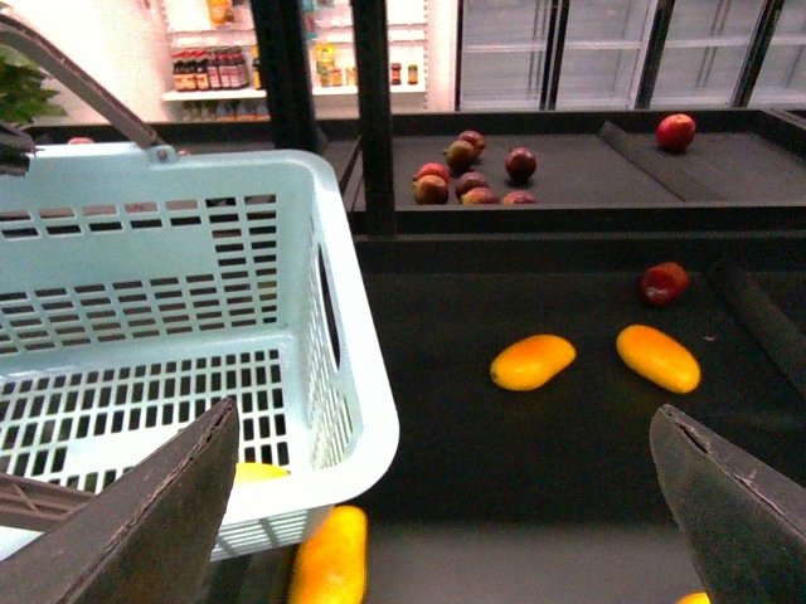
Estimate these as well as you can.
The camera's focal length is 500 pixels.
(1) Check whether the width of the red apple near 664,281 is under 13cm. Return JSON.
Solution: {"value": true}
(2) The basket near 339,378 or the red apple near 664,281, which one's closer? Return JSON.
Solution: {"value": "basket"}
